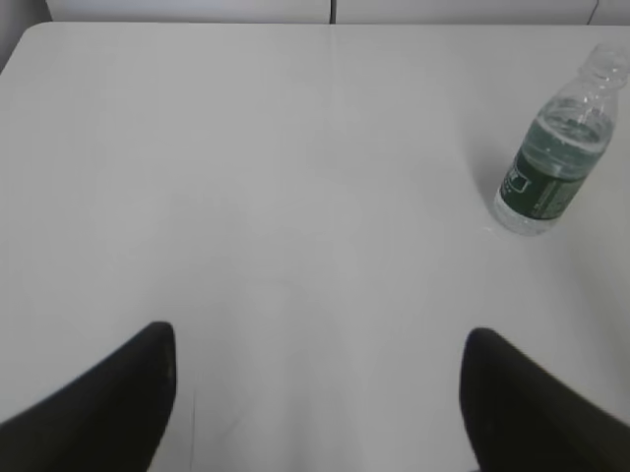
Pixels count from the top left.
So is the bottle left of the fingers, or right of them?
right
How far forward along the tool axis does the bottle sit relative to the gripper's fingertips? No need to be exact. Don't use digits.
twenty-six centimetres
